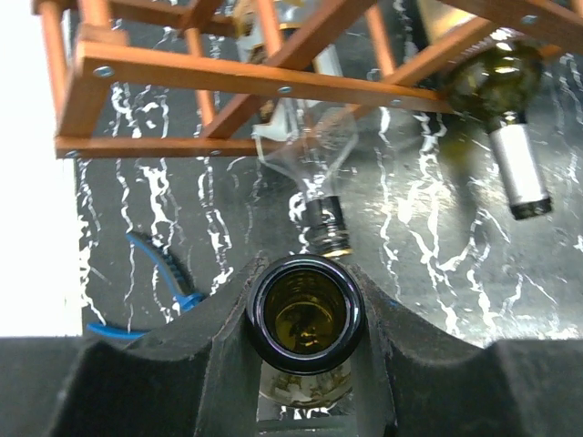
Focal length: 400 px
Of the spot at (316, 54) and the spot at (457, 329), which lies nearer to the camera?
The spot at (316, 54)
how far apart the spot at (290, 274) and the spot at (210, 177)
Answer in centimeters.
32.4 cm
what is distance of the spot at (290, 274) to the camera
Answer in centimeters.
11.6 cm
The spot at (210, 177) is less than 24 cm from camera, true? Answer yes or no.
No
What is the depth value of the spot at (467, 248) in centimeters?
36.2 cm
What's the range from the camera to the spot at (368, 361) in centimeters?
9.1 cm
